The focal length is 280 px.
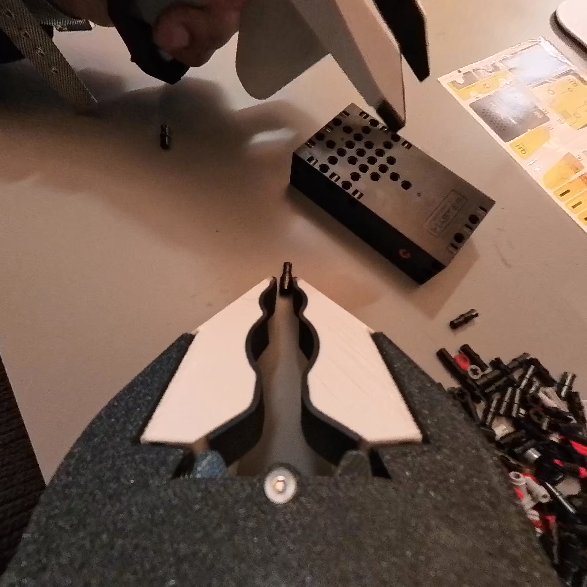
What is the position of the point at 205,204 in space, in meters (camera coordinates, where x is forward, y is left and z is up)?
(0.174, 0.054, 0.054)

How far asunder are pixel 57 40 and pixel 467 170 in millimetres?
306

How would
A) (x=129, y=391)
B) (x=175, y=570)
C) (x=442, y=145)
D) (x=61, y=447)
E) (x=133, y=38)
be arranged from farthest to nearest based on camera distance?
(x=442, y=145), (x=133, y=38), (x=61, y=447), (x=129, y=391), (x=175, y=570)

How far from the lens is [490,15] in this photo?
0.880ft

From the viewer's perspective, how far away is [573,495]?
13.2 centimetres

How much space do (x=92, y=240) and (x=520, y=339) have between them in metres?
0.251

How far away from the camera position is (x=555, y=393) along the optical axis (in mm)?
149

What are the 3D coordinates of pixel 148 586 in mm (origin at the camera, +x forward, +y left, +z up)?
(38, 21, -43)

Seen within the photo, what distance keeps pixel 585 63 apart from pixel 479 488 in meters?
0.377

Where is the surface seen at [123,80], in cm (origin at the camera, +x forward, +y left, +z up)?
(20.2, 11.8, 14.7)

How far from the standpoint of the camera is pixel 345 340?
0.306 feet

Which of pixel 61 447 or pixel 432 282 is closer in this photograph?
pixel 61 447

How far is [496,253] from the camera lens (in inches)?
7.17

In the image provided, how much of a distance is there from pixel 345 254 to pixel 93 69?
0.715ft

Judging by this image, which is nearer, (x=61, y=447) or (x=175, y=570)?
(x=175, y=570)

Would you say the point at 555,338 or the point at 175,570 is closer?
the point at 175,570

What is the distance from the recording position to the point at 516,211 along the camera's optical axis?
0.195 metres

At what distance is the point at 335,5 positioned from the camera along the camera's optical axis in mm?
99

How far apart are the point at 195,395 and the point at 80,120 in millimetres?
213

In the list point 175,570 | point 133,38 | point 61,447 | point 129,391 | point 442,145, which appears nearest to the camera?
point 175,570

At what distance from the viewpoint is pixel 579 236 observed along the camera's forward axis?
192mm

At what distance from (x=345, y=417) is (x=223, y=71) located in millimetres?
250

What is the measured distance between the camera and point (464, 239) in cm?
15.3
